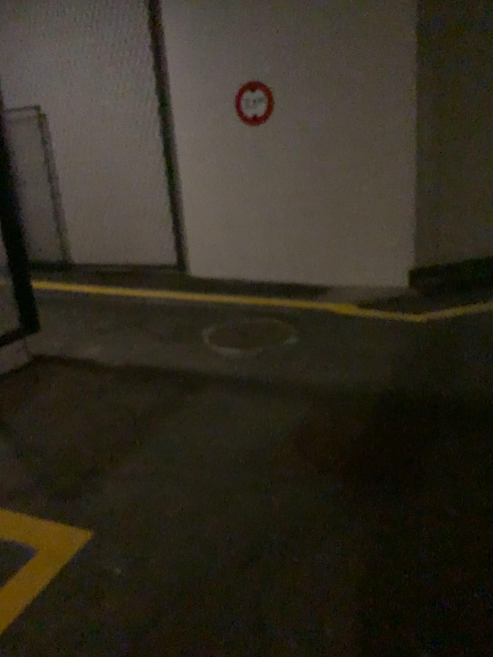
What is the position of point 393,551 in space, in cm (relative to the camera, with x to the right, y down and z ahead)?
(55, 86, 207)

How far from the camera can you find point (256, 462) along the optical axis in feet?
8.90

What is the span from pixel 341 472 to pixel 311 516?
1.17 ft

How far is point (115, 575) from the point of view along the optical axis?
2.05 metres

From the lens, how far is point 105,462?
9.12 ft

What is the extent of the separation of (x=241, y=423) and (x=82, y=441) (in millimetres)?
865

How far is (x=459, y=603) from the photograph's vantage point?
183 cm

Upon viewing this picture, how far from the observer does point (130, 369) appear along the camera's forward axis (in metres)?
3.92

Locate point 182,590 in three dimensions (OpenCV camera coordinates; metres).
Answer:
(-0.22, 0.94, 1.96)

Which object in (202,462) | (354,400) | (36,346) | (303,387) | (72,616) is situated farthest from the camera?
(36,346)

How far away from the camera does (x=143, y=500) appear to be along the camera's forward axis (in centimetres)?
246

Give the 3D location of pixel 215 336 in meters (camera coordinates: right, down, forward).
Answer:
(-0.24, 0.12, 4.46)

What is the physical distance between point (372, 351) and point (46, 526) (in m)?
2.48

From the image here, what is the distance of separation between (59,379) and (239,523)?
2.03 metres

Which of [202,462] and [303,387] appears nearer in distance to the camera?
[202,462]

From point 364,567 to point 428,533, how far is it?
1.08 feet

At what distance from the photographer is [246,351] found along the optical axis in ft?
13.5

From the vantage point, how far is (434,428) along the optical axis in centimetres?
292

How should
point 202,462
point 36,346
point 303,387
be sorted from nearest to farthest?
point 202,462, point 303,387, point 36,346

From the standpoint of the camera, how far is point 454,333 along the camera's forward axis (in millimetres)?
4203

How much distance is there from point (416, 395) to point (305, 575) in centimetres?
160

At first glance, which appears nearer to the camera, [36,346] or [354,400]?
[354,400]
